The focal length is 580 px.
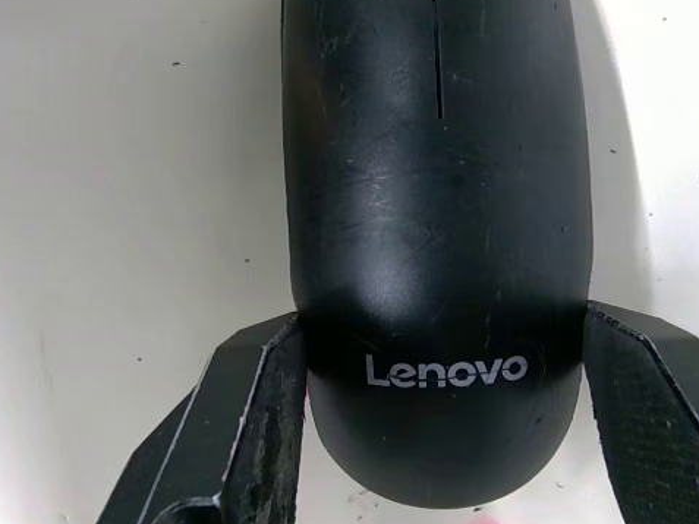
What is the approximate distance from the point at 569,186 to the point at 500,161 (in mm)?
15

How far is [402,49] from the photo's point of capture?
9.3cm

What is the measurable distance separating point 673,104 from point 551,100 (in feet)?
0.18

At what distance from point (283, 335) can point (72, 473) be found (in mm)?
85

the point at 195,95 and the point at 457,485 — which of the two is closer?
the point at 457,485

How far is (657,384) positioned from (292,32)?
0.08m

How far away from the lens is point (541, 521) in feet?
0.43

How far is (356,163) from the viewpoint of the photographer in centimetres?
9.2

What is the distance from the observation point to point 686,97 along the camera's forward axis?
0.13 metres

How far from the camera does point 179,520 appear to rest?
2.19 inches

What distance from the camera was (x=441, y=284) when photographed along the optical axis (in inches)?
3.40

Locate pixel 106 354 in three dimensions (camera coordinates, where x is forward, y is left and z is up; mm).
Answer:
(137, 56, -21)

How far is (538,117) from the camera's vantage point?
0.10 m

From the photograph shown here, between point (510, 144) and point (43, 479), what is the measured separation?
0.13 meters

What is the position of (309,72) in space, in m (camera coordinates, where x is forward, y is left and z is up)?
(0.100, 0.007, 0.032)

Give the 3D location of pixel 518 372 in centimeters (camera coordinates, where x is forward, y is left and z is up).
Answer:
(8.8, -2.6, -1.7)

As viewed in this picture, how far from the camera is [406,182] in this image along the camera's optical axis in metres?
0.09

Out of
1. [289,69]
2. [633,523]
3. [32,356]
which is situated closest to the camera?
[633,523]

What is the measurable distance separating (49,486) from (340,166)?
0.345 ft

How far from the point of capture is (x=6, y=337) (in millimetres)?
138

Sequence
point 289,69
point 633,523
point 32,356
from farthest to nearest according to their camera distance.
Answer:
1. point 32,356
2. point 289,69
3. point 633,523

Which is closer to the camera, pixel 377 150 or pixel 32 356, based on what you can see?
pixel 377 150

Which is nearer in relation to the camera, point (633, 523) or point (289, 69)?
point (633, 523)
